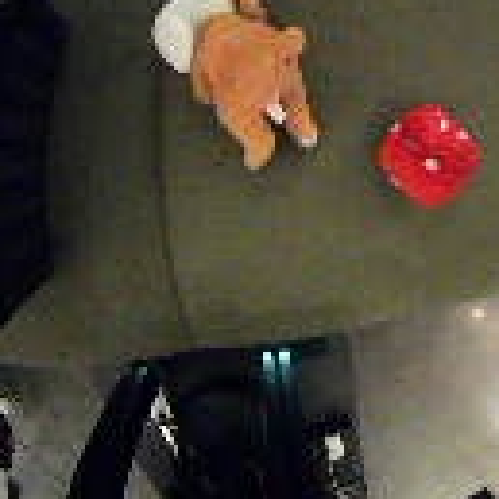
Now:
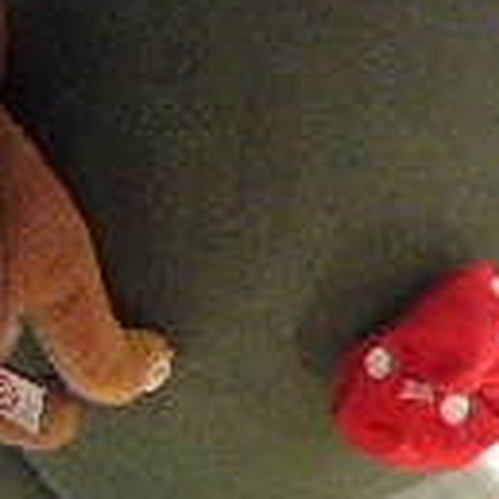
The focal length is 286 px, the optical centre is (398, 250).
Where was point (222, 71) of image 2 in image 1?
[340, 44]
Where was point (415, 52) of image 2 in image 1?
[406, 37]
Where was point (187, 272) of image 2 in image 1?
[327, 108]
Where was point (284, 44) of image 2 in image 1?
[360, 36]
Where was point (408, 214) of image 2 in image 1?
[408, 96]
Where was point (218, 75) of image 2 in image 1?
[339, 45]
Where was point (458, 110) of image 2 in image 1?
[426, 58]
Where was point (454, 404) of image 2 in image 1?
[432, 160]
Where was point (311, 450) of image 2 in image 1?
[367, 217]
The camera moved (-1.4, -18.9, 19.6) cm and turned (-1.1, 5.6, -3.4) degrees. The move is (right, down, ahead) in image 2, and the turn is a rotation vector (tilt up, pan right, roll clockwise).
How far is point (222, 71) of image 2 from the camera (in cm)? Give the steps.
Match in image 1: (340, 44)
Lens distortion: too large to triangulate
Depth ≈ 9.1 cm
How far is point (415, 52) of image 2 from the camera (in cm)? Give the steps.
Match in image 1: (406, 37)
Lens distortion: too large to triangulate
Depth ≈ 12.7 cm
